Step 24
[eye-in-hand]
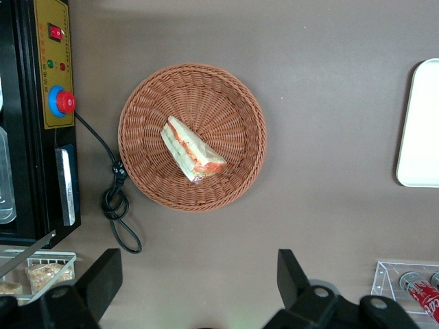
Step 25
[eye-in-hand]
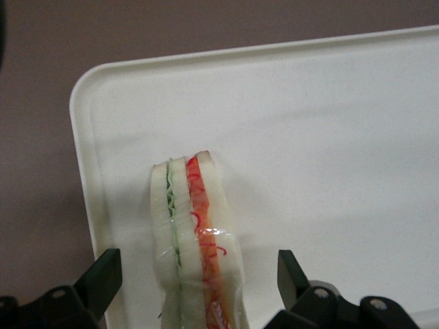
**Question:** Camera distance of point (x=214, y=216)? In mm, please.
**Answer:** Depth: 175 millimeters.

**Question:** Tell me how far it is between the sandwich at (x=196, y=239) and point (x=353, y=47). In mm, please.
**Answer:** My estimate is 206 millimeters.

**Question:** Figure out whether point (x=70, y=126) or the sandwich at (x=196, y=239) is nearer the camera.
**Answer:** The sandwich at (x=196, y=239) is nearer the lens.

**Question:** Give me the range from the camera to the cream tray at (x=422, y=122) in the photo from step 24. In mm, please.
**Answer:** Looks like 557 millimeters.

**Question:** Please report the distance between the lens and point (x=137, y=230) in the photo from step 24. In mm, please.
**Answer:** The camera is 627 millimeters from point (x=137, y=230) in the photo from step 24.

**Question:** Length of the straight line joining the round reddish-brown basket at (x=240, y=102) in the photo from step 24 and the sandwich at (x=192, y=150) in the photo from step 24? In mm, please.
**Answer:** Somewhere around 140 millimeters.

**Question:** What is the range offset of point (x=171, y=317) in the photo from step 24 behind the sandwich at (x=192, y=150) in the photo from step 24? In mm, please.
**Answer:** 202 millimeters behind.

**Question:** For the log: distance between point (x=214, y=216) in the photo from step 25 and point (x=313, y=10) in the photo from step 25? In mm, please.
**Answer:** Straight line: 191 millimeters.

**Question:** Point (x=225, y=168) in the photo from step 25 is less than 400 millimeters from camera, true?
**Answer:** yes

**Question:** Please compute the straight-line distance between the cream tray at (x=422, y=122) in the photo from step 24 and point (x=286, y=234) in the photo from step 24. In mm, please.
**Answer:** About 374 millimeters apart.

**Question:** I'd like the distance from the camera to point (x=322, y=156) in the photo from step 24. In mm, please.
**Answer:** Its depth is about 579 millimeters.

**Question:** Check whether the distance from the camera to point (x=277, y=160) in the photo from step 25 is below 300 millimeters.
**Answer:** yes

